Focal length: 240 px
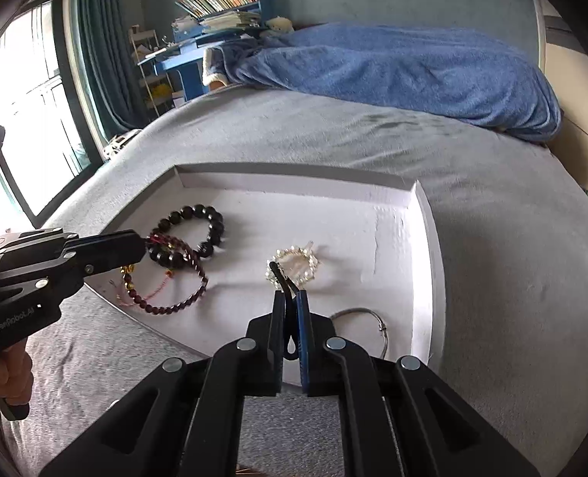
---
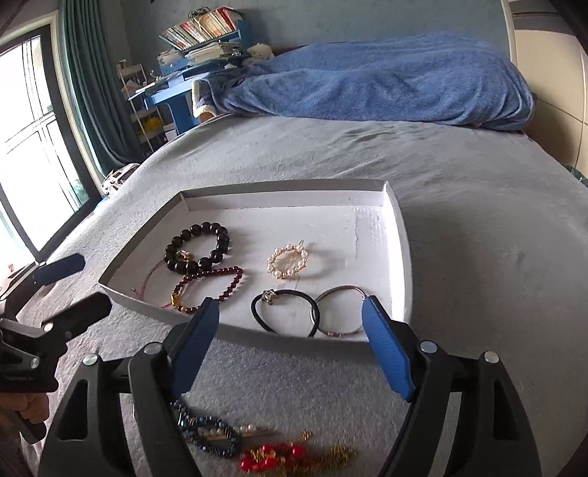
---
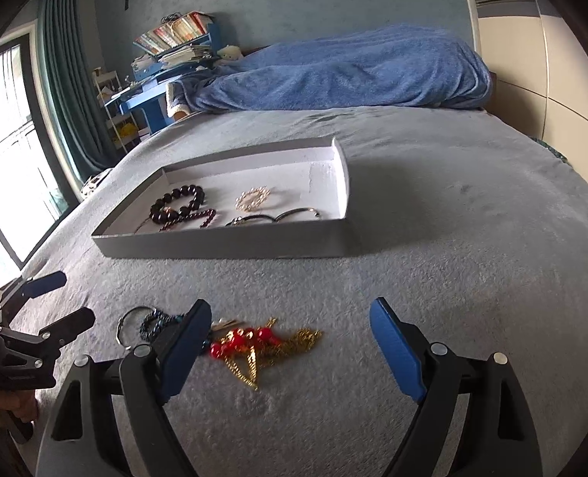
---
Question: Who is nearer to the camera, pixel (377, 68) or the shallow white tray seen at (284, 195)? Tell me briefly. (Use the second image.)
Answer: The shallow white tray seen at (284, 195) is nearer the lens.

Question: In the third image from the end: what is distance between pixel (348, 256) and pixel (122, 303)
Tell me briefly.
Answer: About 0.204 meters, straight-line.

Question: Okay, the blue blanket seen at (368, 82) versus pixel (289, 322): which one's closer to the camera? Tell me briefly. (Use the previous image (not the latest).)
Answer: The nearer one is pixel (289, 322).

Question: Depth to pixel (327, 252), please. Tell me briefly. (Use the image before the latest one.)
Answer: Maybe 0.226 meters.

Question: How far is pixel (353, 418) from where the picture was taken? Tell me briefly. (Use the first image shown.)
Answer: It's 0.046 meters away.

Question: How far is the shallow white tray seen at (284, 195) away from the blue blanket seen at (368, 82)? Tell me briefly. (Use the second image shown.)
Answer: I get 0.666 meters.

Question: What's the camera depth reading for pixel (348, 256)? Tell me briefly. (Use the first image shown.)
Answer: Looks like 0.186 meters.

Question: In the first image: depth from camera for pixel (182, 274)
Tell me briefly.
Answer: Around 0.186 meters.

